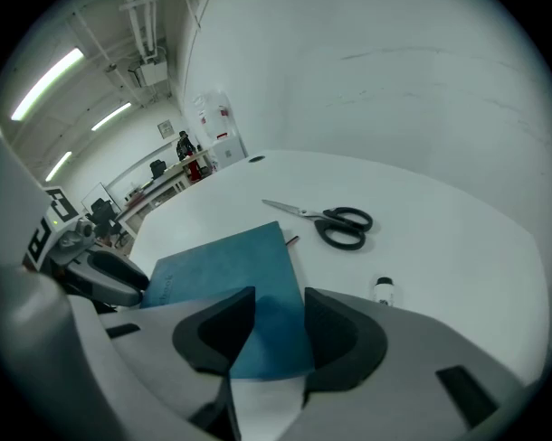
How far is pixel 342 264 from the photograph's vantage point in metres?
0.125

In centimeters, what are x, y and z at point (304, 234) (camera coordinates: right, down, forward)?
(3.5, 1.8, 16.7)

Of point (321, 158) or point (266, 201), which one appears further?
point (321, 158)

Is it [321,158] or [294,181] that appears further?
[321,158]

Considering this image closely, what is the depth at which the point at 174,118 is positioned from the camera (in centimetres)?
355.7

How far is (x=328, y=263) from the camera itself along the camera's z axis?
5.13 inches

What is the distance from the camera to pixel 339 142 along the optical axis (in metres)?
0.492

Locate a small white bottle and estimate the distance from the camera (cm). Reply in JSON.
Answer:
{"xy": [384, 289], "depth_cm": 8.4}

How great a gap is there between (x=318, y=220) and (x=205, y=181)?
1.575ft

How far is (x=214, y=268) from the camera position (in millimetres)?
147

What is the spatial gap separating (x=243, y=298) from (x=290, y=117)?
2.648 feet

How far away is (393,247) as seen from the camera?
0.390 feet

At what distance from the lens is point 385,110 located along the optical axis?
28.8cm

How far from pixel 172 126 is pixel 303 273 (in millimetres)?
6187

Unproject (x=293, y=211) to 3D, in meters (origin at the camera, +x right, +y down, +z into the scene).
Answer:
(0.027, -0.013, 0.204)

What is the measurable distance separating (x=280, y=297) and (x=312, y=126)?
690 mm

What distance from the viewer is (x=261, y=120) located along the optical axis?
32.16 inches

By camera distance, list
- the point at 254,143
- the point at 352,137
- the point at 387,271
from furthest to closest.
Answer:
the point at 254,143 → the point at 352,137 → the point at 387,271
